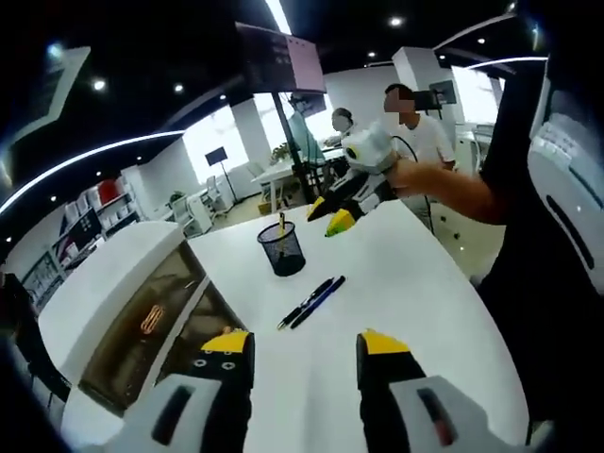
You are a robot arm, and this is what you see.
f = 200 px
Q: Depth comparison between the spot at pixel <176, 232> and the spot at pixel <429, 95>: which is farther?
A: spot at pixel <429, 95>
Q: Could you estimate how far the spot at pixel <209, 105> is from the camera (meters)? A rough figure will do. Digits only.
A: 3.4
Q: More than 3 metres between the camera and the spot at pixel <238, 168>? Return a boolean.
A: True
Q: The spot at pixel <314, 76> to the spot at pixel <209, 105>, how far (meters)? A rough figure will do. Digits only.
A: 4.1
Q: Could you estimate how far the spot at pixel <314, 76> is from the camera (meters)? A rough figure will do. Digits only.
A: 0.8
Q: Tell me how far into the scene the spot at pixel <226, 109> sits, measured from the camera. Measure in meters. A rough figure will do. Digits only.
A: 3.7
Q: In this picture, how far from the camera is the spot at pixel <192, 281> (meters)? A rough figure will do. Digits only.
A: 0.2
